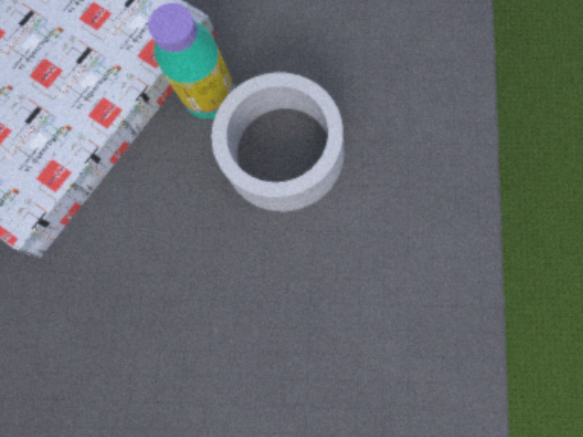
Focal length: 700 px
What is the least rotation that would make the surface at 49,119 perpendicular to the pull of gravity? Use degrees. Around 0°
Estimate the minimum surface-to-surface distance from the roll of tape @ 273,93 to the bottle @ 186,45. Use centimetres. Around 1.1 centimetres
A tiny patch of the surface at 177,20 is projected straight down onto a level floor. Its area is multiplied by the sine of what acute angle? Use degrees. Around 90°
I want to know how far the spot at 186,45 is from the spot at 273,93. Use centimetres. Around 9.6 centimetres
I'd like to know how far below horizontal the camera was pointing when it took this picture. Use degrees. Around 77°
